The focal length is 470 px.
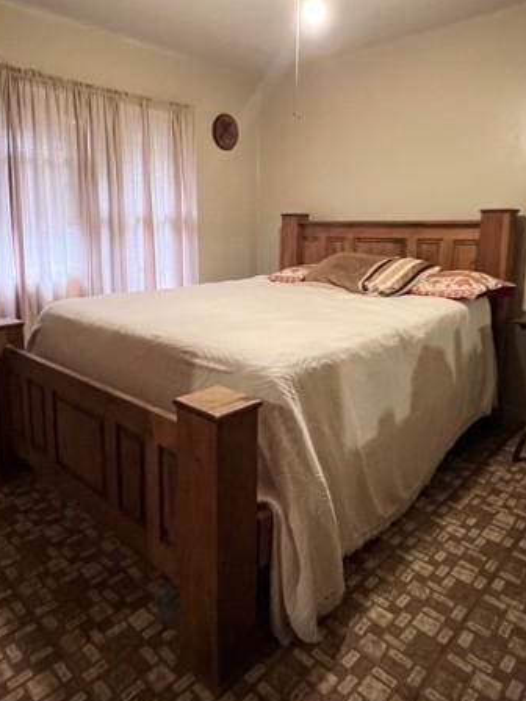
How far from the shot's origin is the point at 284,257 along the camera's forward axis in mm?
3820

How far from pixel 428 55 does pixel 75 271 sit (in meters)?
2.76

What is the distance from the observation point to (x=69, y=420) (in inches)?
70.6

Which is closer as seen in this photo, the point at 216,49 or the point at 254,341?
the point at 254,341

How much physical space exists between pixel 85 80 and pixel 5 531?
2655 millimetres

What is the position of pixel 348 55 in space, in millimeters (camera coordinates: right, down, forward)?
(637, -2246, 3332)

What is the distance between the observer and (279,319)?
6.41 feet

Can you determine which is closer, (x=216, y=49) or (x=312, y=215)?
(x=216, y=49)

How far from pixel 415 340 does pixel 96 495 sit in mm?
1403

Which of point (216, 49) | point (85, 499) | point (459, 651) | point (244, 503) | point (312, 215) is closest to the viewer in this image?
point (244, 503)

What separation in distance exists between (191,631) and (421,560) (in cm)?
92

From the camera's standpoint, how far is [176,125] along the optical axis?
3.31 m

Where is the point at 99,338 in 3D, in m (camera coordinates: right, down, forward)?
(-0.67, -0.06, 1.84)

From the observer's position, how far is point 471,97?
2.90 meters

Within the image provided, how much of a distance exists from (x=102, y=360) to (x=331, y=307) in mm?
1102

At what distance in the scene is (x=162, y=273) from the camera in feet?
11.5

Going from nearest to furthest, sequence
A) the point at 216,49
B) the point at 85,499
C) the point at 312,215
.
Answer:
the point at 85,499 < the point at 216,49 < the point at 312,215

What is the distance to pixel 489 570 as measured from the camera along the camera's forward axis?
184cm

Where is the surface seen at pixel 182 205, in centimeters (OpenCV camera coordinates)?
(-64, -115, 348)

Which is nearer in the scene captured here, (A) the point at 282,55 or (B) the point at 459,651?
(B) the point at 459,651

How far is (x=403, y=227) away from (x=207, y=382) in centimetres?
233

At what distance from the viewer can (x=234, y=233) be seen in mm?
4072

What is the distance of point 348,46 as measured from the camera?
3215 mm
